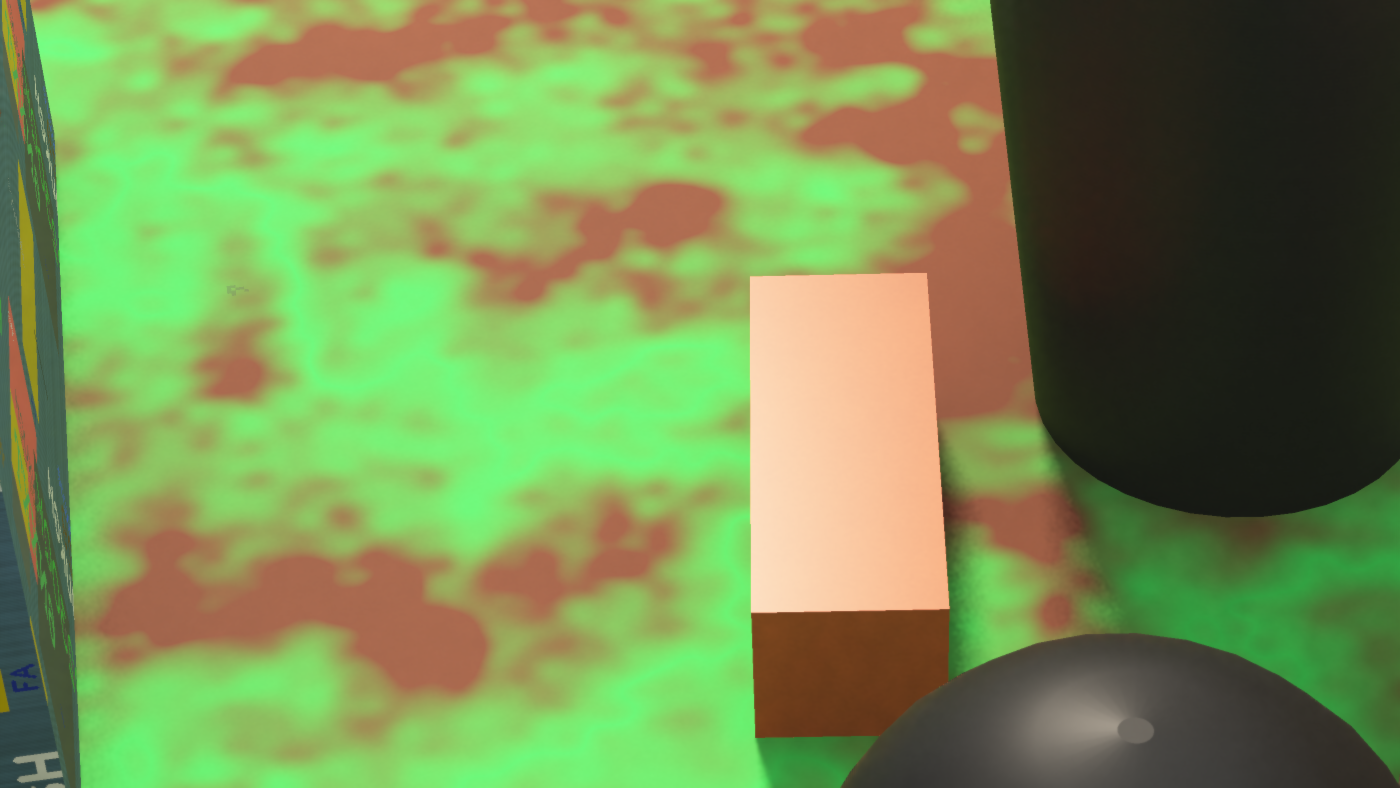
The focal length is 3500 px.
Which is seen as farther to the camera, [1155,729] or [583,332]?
[583,332]

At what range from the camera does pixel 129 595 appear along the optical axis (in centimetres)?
44.9

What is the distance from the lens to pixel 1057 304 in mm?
445

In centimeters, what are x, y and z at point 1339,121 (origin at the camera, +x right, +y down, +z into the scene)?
(7.4, -3.2, 40.5)

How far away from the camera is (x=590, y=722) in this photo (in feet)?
1.406

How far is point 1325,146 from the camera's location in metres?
0.407

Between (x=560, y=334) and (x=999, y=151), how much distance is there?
76 mm

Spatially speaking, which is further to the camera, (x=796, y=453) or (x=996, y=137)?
(x=996, y=137)

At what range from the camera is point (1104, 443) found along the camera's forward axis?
45.4 centimetres

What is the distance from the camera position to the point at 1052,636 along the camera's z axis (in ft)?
1.436

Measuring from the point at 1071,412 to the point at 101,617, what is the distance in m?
0.128

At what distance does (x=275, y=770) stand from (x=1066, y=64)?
0.127 metres

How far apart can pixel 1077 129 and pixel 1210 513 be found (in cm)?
6.2

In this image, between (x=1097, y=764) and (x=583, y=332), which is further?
(x=583, y=332)

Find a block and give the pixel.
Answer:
(844, 504)

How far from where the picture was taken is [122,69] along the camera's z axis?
1.779ft

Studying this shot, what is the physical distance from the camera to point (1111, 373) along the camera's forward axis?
0.444 meters

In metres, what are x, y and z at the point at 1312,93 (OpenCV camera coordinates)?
(0.070, -0.034, 0.401)
